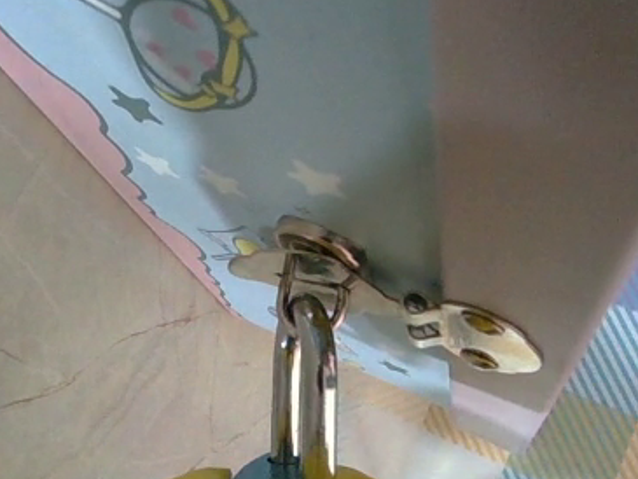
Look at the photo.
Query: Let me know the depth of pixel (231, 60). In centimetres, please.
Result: About 5.8 centimetres.
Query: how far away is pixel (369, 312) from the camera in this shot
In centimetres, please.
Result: About 10.5 centimetres.
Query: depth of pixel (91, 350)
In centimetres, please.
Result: About 12.1 centimetres.
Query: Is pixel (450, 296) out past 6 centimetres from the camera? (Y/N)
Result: Y.
